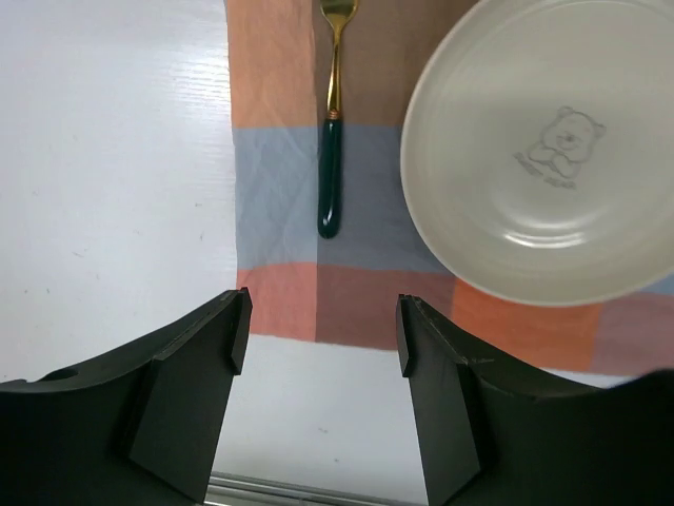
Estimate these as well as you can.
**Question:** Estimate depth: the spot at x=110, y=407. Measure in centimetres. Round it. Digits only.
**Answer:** 7

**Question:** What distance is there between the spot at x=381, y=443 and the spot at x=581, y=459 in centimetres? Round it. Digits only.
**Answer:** 37

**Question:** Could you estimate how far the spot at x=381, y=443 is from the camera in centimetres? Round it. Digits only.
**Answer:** 38

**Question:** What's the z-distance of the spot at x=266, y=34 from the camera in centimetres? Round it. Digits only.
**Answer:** 24

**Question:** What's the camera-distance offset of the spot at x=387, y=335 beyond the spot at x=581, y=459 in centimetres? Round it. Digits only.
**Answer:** 28

